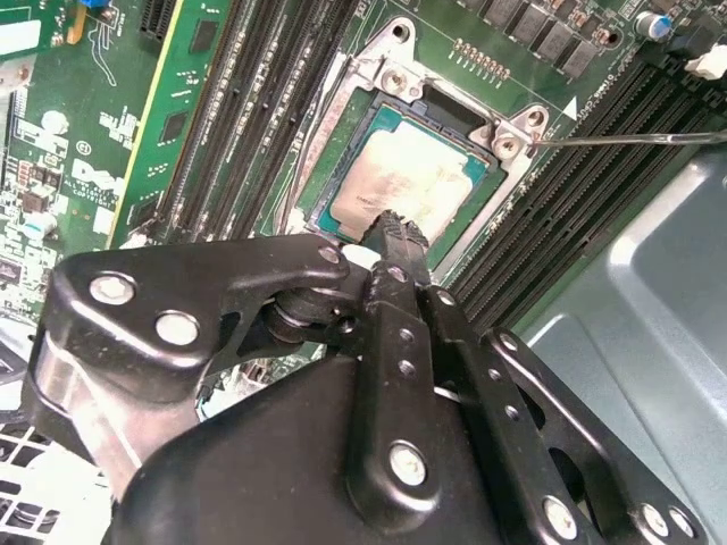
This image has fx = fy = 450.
In this image, is the cpu at (411, 179) over 7 cm away from the camera? (Y/N)
Y.

What's the camera depth reading for the thin locking lever at (636, 139) (cm)?
12.0

How far apart are the surface at (347, 489) and the thin locking lever at (636, 139) in real space, point to point (cm)?
11.6

How far away does the surface at (68, 392) sit from the point where this was shot (cm)?
6.7

I'd like to know the distance between the cpu at (411, 179) and the surface at (508, 83). Answer in cm.
4.6

what is distance of the surface at (144, 330) to the camera
Answer in cm.
6.5

